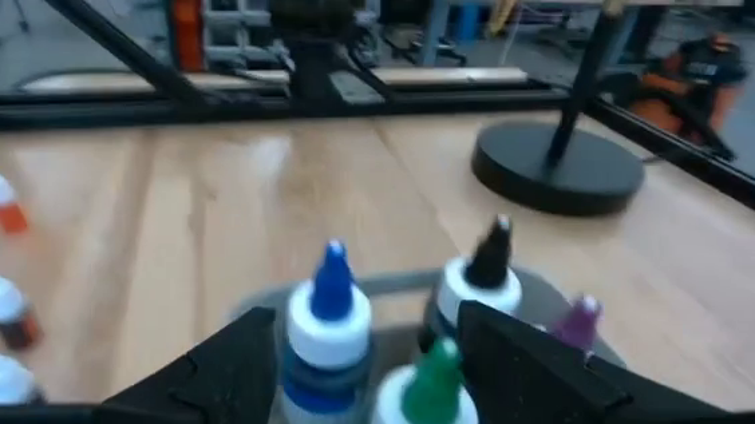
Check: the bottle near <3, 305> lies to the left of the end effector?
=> yes
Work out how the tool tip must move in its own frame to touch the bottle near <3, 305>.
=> 17.8 centimetres to the left, then 5.2 centimetres down, then 9.8 centimetres forward
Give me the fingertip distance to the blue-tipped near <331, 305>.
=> about 2.5 centimetres
